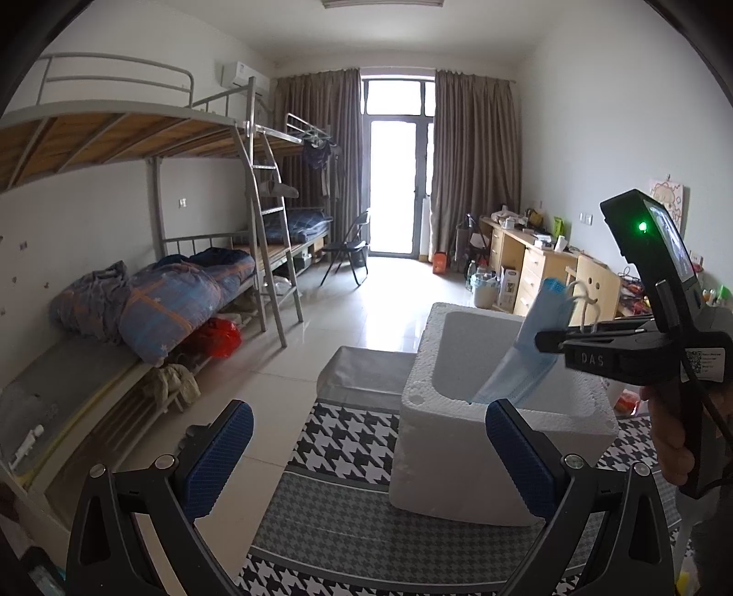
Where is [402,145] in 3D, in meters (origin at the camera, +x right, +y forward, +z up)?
(0.449, 3.190, 2.286)

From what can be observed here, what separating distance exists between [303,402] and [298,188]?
10.085 ft

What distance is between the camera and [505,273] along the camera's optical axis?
7.628 feet

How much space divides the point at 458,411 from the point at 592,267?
49.88 inches

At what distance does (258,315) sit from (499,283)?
2086 mm

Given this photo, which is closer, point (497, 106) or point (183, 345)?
point (183, 345)

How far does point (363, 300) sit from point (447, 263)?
1415 millimetres

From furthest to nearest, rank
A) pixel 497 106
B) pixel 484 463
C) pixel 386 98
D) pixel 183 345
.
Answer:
pixel 386 98
pixel 497 106
pixel 183 345
pixel 484 463

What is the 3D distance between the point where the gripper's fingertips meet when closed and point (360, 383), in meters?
0.307

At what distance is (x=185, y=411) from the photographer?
1.216 m

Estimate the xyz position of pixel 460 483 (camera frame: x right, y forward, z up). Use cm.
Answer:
(7.4, 19.2, -13.3)

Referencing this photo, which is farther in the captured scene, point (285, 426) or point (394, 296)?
point (394, 296)

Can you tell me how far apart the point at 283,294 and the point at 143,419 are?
134.9cm

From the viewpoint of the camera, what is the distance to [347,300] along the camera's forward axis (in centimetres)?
255.3

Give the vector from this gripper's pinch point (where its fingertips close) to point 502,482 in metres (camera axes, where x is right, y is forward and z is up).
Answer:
(0.107, 0.048, -0.095)

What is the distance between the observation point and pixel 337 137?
3068 millimetres

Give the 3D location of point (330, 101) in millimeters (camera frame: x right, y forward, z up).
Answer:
(-503, 2844, 2835)

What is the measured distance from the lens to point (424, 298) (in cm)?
264.4

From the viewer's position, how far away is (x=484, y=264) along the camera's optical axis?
279.9cm

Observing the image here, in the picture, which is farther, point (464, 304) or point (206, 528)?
point (464, 304)

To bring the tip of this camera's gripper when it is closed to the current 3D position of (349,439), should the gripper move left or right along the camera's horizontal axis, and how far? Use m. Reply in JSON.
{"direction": "left", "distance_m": 0.024}

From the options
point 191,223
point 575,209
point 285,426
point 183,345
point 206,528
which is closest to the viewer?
point 206,528

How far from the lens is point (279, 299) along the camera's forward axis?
1.860m

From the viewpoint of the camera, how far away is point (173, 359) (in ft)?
4.356

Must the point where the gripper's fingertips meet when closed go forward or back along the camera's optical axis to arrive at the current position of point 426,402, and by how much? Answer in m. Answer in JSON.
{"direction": "forward", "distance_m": 0.046}

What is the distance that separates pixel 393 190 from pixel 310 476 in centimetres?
373.1

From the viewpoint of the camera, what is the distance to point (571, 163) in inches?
67.97
